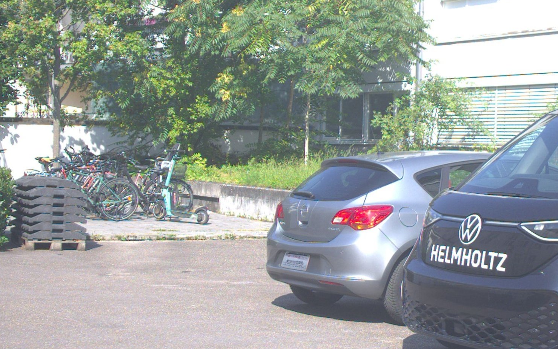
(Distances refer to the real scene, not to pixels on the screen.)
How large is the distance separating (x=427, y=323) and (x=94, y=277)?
6.48m

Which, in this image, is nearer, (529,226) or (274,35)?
(529,226)

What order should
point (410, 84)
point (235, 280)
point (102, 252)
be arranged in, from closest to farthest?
point (235, 280) < point (102, 252) < point (410, 84)

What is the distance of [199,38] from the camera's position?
26.0 m

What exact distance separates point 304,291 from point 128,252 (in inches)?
231

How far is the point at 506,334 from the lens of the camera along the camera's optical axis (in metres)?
8.38

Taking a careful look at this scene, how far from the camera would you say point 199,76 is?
26.5m

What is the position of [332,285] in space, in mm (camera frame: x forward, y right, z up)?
(10771, 447, -921)

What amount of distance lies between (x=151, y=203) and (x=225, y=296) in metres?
9.07

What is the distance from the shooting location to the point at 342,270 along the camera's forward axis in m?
10.8

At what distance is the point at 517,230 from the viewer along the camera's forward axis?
848cm

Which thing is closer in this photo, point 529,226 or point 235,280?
point 529,226

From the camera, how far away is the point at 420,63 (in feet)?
94.2

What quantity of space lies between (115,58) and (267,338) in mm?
16322

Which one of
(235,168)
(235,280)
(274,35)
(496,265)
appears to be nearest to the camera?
(496,265)

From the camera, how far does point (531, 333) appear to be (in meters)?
8.06

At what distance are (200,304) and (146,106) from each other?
54.3 feet

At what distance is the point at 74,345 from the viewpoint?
30.2ft

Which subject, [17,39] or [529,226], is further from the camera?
[17,39]

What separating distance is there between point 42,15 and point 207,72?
12.1ft

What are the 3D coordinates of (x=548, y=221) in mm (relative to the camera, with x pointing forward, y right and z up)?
(8187, 1713, -294)

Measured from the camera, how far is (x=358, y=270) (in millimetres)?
10641

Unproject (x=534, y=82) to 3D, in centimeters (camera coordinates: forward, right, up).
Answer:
(2512, 497, 178)
